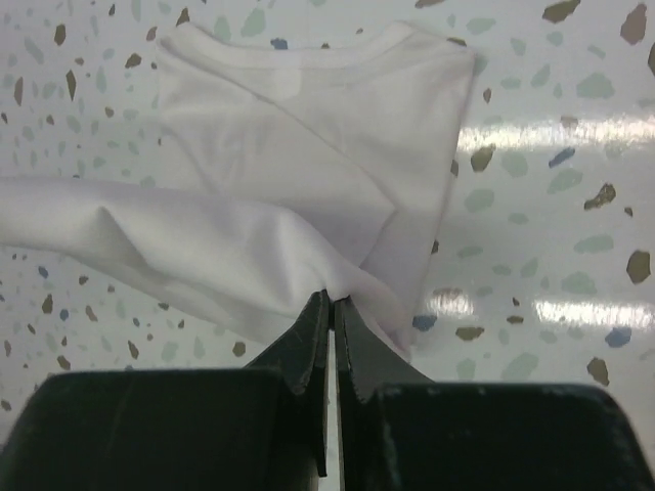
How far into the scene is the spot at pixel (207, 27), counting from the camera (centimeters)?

31cm

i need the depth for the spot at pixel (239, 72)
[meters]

0.31m

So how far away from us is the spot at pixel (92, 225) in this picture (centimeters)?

18cm

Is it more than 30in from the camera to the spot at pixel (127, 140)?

No

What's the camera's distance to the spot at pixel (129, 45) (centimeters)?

34cm

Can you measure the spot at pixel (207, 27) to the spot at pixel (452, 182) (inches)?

9in

